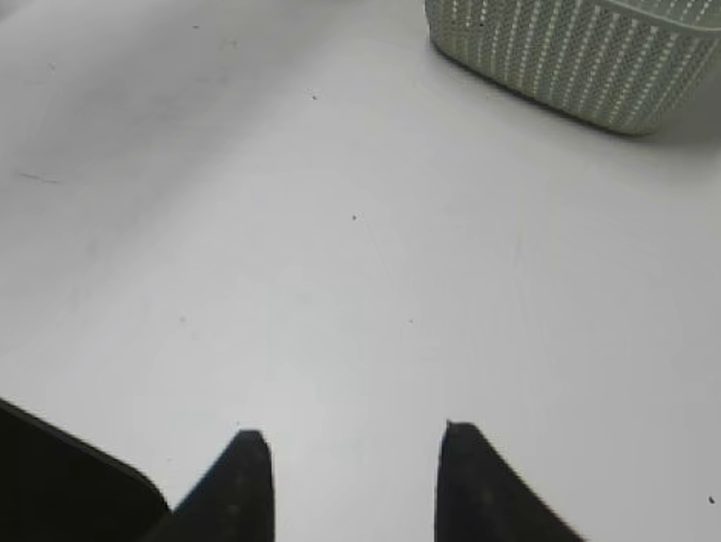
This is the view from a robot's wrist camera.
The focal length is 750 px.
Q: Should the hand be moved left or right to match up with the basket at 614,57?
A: Right.
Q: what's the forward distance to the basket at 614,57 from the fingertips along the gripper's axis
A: Approx. 35.6 centimeters.
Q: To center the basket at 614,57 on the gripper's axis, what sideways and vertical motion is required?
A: Right by 15.3 centimeters, up by 3.5 centimeters.
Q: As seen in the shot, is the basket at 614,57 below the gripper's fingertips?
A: No.
